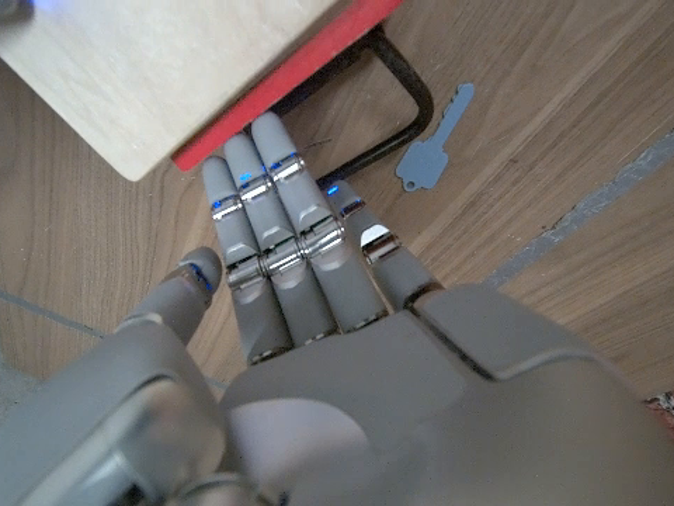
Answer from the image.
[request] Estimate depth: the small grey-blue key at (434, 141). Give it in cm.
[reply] approx. 23.1 cm
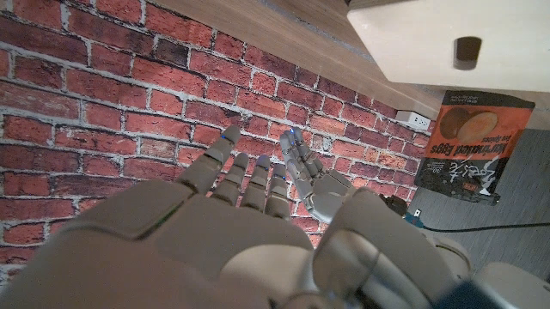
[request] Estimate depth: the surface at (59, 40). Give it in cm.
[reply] approx. 49.3 cm
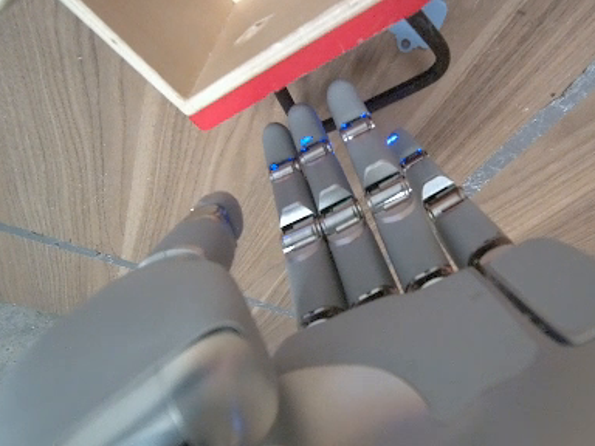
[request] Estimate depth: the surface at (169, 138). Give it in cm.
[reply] approx. 32.3 cm
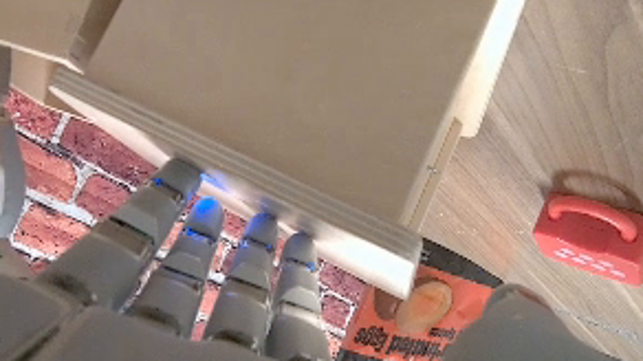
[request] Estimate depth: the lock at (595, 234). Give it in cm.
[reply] approx. 32.1 cm
